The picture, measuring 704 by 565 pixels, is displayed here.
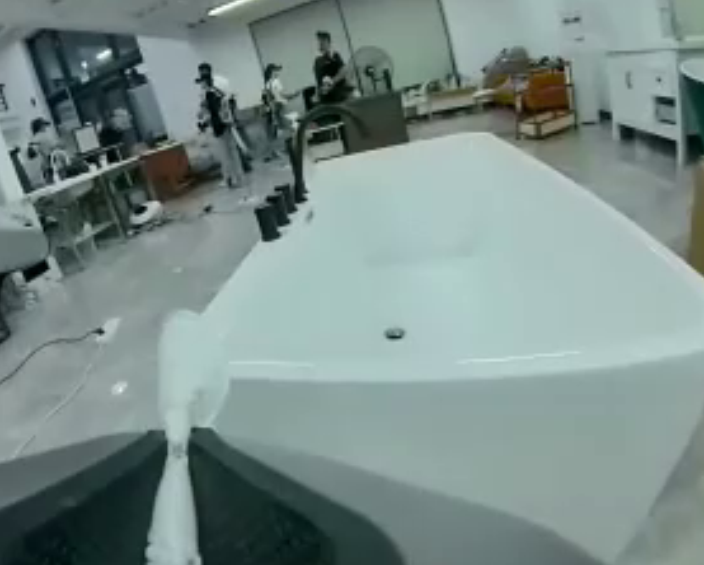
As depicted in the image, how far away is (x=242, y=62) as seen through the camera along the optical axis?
15.502 feet

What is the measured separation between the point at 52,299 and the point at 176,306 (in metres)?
1.30

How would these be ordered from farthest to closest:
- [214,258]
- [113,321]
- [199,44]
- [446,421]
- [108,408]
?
1. [199,44]
2. [214,258]
3. [113,321]
4. [108,408]
5. [446,421]

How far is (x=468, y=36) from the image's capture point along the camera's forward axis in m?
5.32

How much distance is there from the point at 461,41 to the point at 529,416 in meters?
6.27

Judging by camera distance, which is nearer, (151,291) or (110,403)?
(110,403)

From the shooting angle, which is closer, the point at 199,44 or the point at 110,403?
the point at 110,403

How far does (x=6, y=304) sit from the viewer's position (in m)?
2.16

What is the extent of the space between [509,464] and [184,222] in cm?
367.3

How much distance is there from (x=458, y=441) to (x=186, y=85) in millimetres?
5168

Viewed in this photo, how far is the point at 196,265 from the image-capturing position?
2421 mm

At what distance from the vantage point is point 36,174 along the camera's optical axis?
10.089ft

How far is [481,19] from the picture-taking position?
5.18m

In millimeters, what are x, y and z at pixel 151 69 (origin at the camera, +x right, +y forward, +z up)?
(-2407, 4054, 2791)

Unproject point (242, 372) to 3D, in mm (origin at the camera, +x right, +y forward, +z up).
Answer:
(-130, 468, -115)

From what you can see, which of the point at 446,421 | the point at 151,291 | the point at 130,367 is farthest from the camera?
the point at 151,291

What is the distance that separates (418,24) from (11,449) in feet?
21.11

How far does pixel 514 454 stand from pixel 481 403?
10.3cm

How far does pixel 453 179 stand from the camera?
1564 millimetres

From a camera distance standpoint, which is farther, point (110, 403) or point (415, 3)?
point (415, 3)

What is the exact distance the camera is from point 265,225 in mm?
884

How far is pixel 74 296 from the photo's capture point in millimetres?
2251

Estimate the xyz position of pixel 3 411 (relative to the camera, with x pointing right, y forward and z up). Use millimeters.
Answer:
(-1429, 1175, -625)
